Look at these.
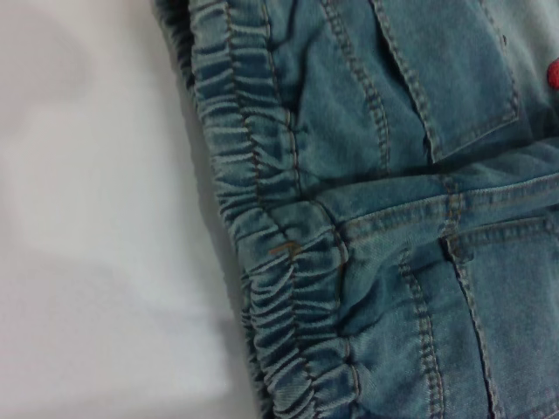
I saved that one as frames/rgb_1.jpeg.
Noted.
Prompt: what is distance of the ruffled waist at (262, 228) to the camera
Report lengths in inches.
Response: The depth is 9.0 inches.

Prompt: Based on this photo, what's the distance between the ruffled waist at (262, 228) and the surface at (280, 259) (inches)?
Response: ~0.6 inches

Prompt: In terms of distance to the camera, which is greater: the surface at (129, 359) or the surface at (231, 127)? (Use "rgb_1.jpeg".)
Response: The farther one is the surface at (231, 127).

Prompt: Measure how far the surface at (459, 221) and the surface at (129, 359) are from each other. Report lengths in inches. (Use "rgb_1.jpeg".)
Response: It comes to 7.2 inches.

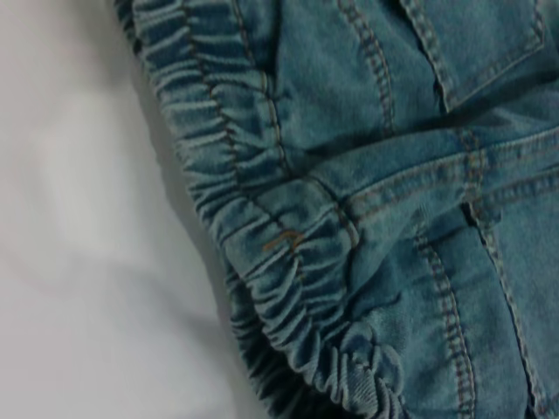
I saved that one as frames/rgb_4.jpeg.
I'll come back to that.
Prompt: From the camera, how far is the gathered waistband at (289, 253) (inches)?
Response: 7.7 inches or so.

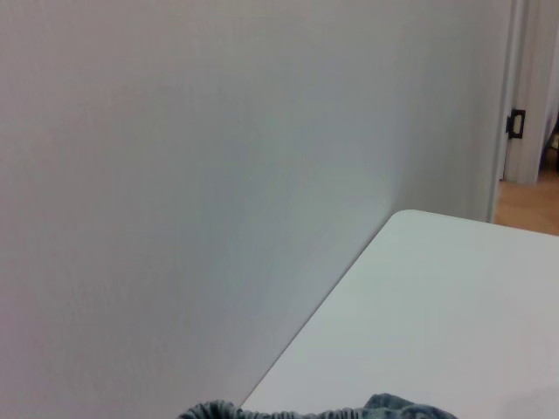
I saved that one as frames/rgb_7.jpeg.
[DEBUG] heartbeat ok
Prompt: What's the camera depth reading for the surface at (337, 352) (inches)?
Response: The depth is 21.5 inches.

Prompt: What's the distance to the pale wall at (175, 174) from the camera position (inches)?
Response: 14.2 inches or so.

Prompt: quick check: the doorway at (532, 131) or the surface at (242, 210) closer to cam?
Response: The closer one is the surface at (242, 210).

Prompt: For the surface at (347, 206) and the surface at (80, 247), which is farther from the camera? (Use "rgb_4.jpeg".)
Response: The surface at (347, 206) is further away.

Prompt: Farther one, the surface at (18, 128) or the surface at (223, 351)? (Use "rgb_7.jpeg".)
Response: The surface at (223, 351), I'd say.

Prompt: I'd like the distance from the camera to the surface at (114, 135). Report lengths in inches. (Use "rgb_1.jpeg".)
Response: The depth is 8.6 inches.

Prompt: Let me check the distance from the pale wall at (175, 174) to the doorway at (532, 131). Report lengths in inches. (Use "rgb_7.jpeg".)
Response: My estimate is 74.7 inches.

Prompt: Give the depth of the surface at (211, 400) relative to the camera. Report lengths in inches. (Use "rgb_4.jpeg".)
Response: Close to 7.7 inches.

